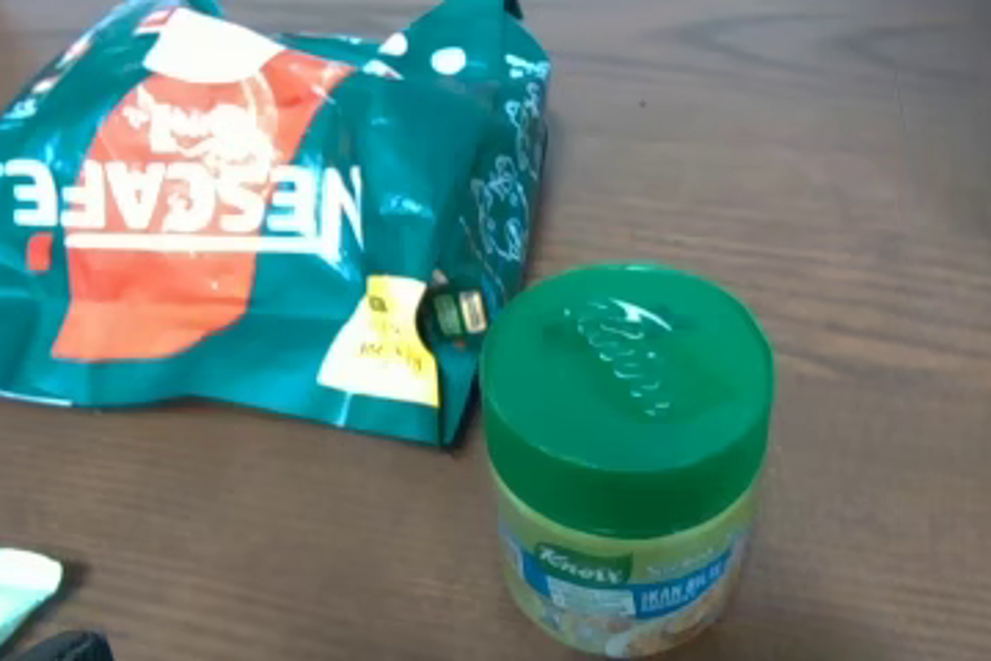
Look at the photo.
Prompt: Give an estimate of the overall length of the green-lidded jar. [mm]
Response: 99 mm

Prompt: Judging by the image, how wide do you think the green-lidded jar is in mm?
Response: 59 mm

Prompt: Please estimate how far the green packet at (x=221, y=227) lies from the green-lidded jar at (x=626, y=356). [mm]
Response: 160 mm

